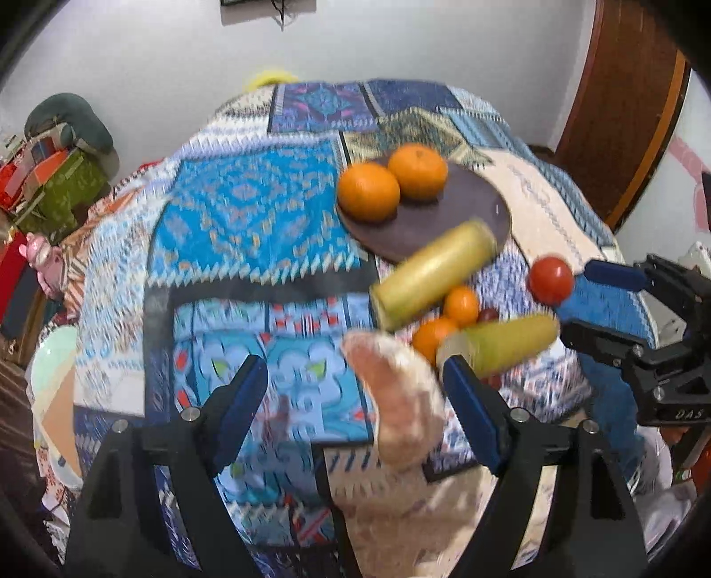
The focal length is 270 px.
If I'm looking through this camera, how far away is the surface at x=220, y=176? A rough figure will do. approx. 0.30 meters
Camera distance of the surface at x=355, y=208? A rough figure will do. approx. 0.25 meters
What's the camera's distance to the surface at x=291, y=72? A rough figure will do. approx. 0.95 meters
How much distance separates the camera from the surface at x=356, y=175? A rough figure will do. approx. 0.24 meters
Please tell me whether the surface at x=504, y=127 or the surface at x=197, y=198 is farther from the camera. the surface at x=504, y=127
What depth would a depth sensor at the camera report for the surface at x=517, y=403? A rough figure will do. approx. 0.16 meters
